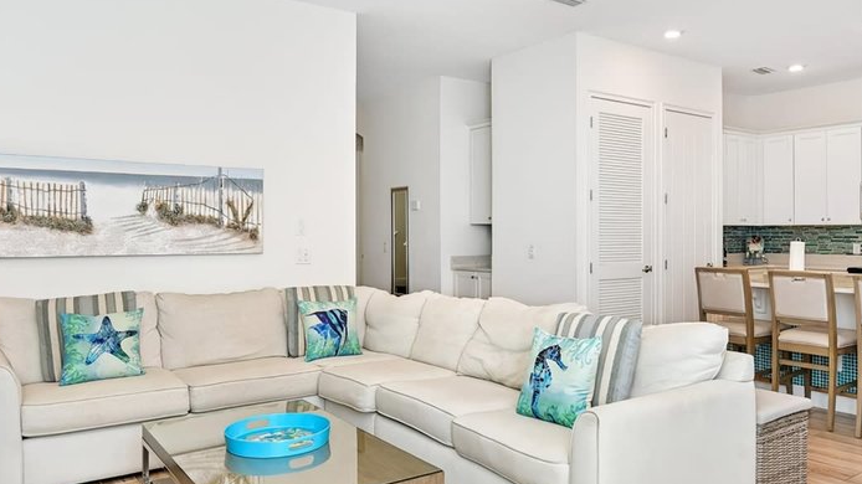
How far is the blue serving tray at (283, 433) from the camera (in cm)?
272.9
